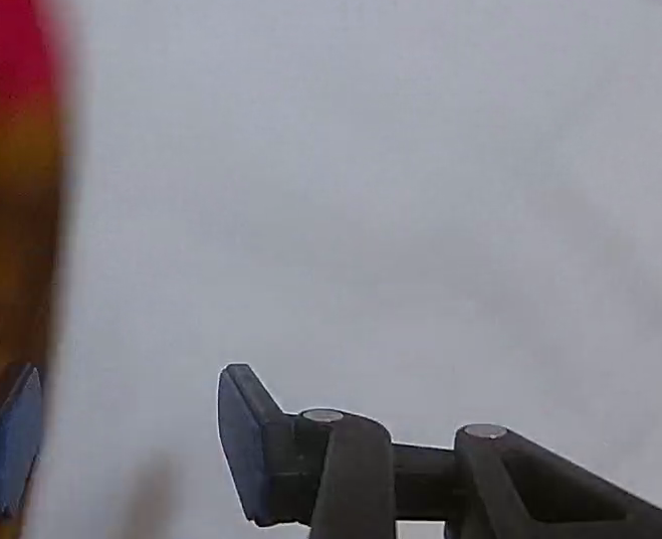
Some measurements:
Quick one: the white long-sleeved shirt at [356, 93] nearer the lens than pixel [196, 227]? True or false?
false

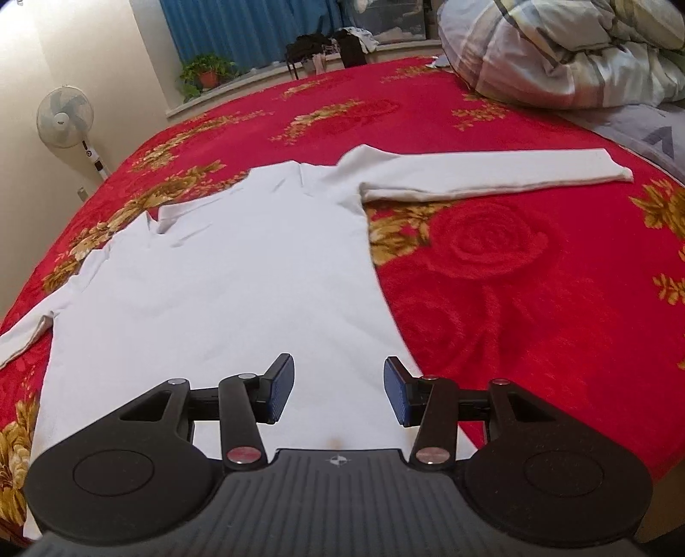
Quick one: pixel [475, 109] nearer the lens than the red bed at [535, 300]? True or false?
false

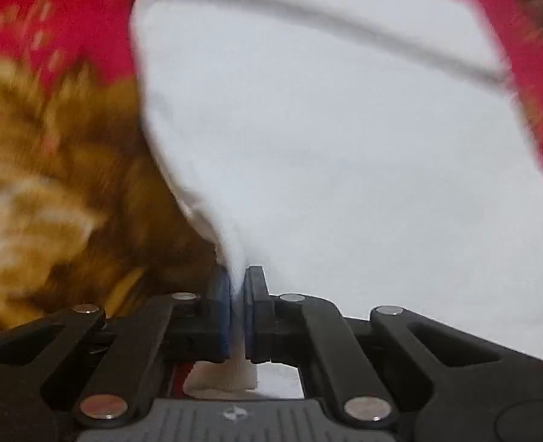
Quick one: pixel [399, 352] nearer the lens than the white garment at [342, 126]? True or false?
true

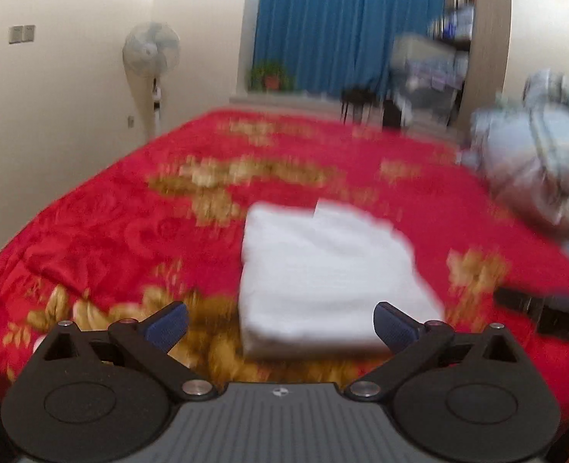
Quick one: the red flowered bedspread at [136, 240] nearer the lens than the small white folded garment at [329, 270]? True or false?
false

